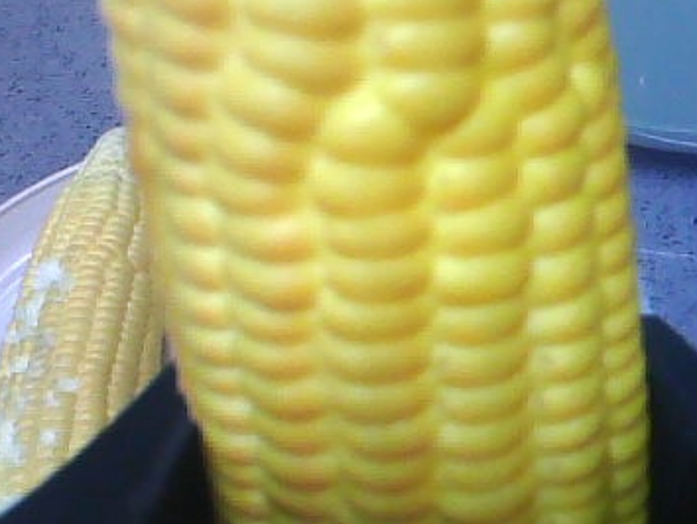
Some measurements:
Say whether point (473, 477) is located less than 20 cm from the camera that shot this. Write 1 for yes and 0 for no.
1

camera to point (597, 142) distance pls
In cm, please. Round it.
approx. 8 cm

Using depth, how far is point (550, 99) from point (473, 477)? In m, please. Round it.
approx. 0.03 m

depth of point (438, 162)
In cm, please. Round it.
approx. 8 cm

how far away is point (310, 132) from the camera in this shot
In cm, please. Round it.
approx. 8 cm

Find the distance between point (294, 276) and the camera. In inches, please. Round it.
approx. 3 in

